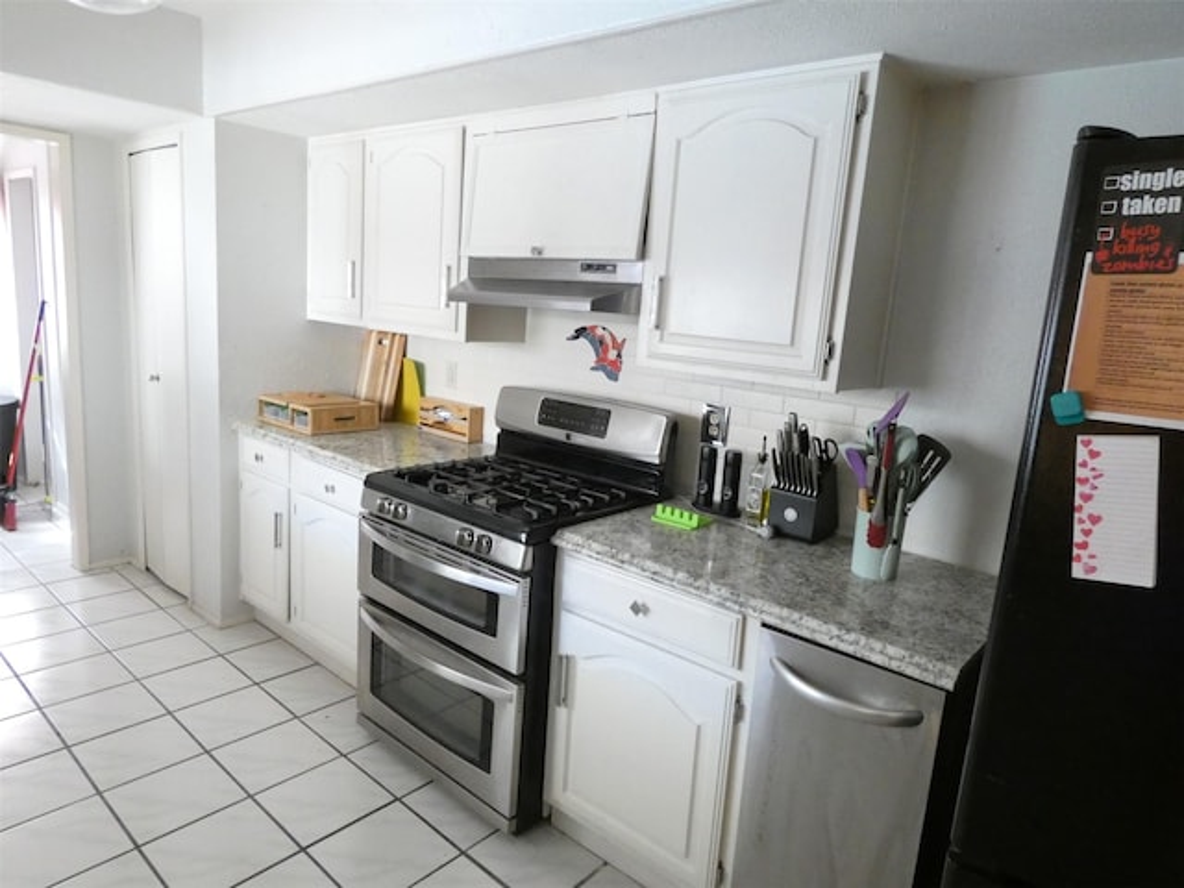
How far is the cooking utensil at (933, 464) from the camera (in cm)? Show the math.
Endpoints: (922, 434), (914, 501)
Physical size ≈ 16.3 cm
Size in pixels = √((922 - 914)² + (501 - 434)²) = 67 px
Focal length ≈ 750 px
Distance = focal length × physical size / size in pixels = 750 × 16.3 / 67 = 182.5 cm
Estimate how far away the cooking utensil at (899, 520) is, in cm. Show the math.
Endpoints: (910, 462), (883, 580)
Physical size ≈ 28.1 cm
Size in pixels = √((910 - 883)² + (580 - 462)²) = 121 px
Distance = focal length × physical size / size in pixels = 750 × 28.1 / 121 = 174.2 cm
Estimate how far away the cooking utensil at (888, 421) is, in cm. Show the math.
Endpoints: (909, 393), (869, 441)
Physical size ≈ 14.7 cm
Size in pixels = √((909 - 869)² + (441 - 393)²) = 62 px
Distance = focal length × physical size / size in pixels = 750 × 14.7 / 62 = 177.8 cm
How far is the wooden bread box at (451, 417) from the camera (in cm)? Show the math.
Endpoints: (418, 413), (483, 427)
Physical size ≈ 27.3 cm
Size in pixels = √((483 - 418)² + (427 - 413)²) = 66 px
Distance = focal length × physical size / size in pixels = 750 × 27.3 / 66 = 310.2 cm
